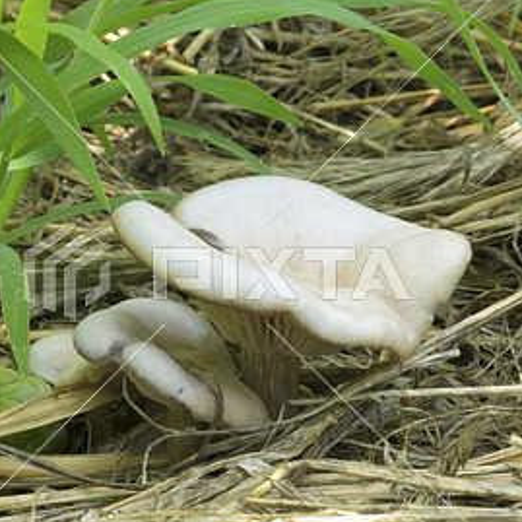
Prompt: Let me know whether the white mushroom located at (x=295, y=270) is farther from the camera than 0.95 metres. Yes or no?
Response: no

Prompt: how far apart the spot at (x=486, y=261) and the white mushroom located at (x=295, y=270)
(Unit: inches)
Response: approx. 5.0 inches

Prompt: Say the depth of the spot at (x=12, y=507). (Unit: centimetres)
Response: approx. 49.9 centimetres

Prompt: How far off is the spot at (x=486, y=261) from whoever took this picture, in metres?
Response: approx. 0.627 metres

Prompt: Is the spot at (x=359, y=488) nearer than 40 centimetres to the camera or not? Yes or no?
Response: no

